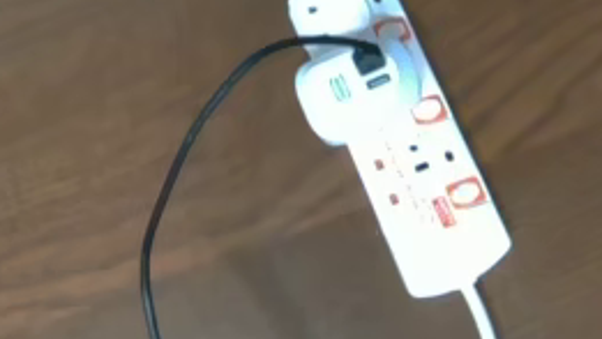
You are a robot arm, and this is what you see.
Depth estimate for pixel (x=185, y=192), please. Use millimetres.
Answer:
about 502 mm
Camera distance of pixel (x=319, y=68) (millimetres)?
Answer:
about 440 mm
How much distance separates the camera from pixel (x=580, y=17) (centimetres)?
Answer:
about 49.0 cm
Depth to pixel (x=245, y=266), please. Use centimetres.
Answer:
about 49.0 cm
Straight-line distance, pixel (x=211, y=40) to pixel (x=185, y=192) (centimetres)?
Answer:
about 10.8 cm
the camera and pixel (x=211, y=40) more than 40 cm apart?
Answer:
yes
